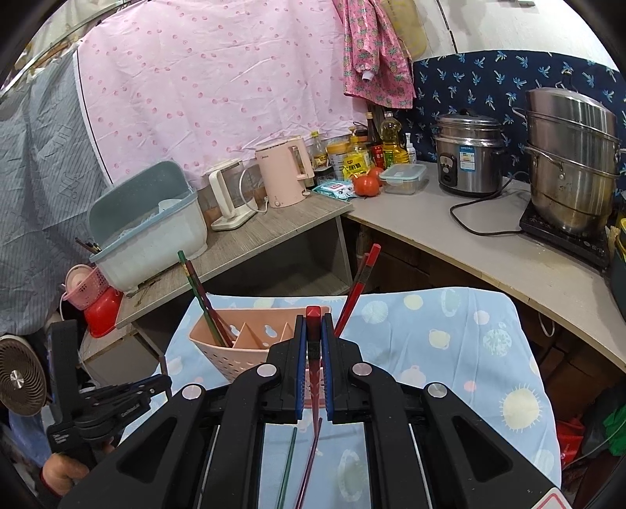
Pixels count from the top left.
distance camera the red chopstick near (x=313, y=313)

roughly 11.6 centimeters

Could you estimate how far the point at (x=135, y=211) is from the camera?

roughly 70.4 centimeters

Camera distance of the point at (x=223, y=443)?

roughly 4.6 centimeters

